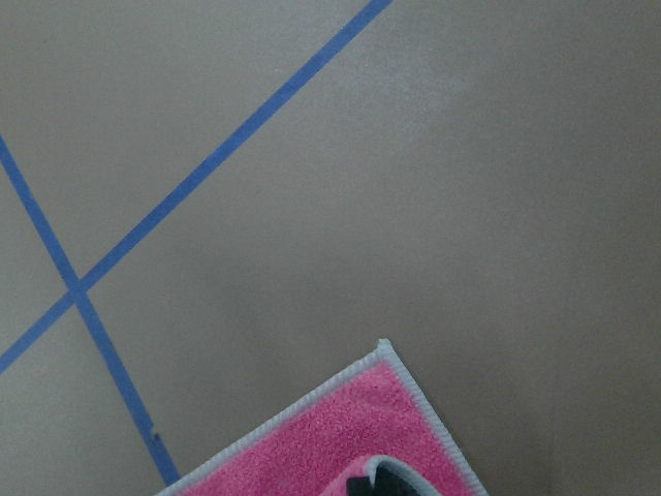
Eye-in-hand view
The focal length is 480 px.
<question>Could you estimate how much farther the spot at x=297, y=285 is from the camera than the spot at x=584, y=290? Answer in a sentence.</question>
<answer>Taking the spot at x=584, y=290 as the reference, the spot at x=297, y=285 is farther away by 4 centimeters.</answer>
<question>Of the spot at x=401, y=423 and the spot at x=58, y=301, which has the smaller depth? Answer in a sentence.</question>
<answer>Of the spot at x=401, y=423 and the spot at x=58, y=301, the camera is closer to the spot at x=401, y=423.</answer>
<question>quick check: the spot at x=165, y=464 or the spot at x=81, y=209 closer to cam? Answer in a sentence.</question>
<answer>Out of the spot at x=165, y=464 and the spot at x=81, y=209, closest to the camera is the spot at x=165, y=464.</answer>
<question>Could you estimate how far the spot at x=199, y=166 is from the camera? Answer in a sentence.</question>
<answer>From the viewpoint of this photo, the spot at x=199, y=166 is 29 centimeters away.</answer>
<question>Distance between the spot at x=81, y=209 and the spot at x=199, y=166 please
Answer in a sentence.</question>
<answer>From the spot at x=81, y=209 to the spot at x=199, y=166 it is 9 centimeters.</answer>
